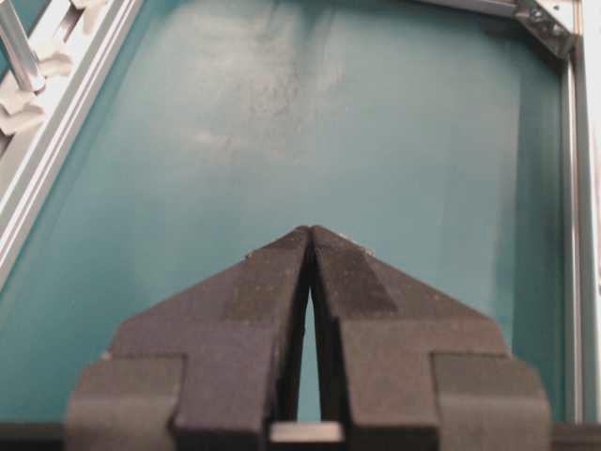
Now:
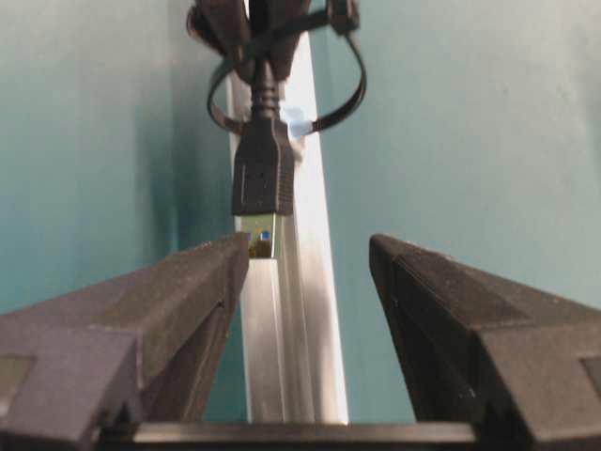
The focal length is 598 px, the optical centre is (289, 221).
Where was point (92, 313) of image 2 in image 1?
on the gripper
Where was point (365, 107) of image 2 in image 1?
out of view
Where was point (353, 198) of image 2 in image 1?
out of view
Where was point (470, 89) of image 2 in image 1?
out of view
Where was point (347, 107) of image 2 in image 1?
out of view
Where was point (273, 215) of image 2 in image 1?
out of view
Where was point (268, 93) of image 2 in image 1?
out of view
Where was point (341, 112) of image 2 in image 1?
out of view
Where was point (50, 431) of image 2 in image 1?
on the gripper
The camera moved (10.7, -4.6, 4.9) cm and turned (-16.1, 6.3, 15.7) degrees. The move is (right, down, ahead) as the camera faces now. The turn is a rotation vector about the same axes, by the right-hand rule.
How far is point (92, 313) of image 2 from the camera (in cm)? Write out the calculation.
Match in image 1: it moves with the camera, so can't triangulate
Depth by eye ≈ 8.4 cm
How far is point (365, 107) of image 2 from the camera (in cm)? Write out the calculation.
Match in image 1: out of view, so can't triangulate
Depth by eye ≈ 23.2 cm
